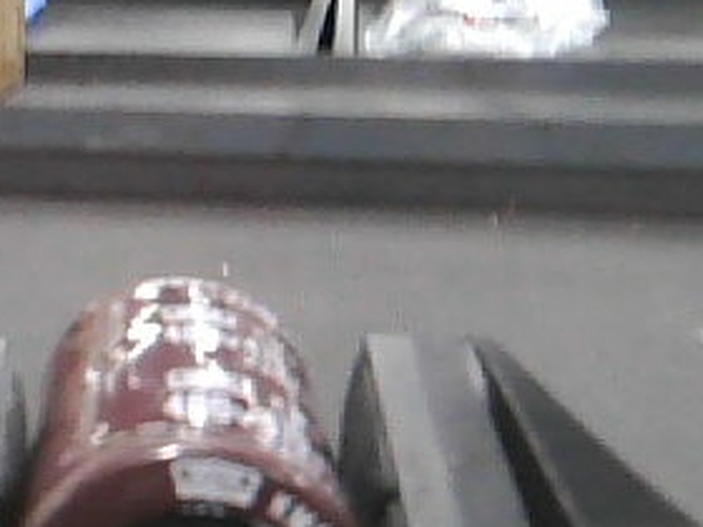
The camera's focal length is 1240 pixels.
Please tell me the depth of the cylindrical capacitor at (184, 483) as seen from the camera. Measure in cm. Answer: Estimated at 10.8 cm.
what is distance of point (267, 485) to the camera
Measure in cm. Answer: Depth: 11.0 cm.
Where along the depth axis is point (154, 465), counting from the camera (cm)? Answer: That's 10.7 cm.
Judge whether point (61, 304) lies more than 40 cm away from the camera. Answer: yes
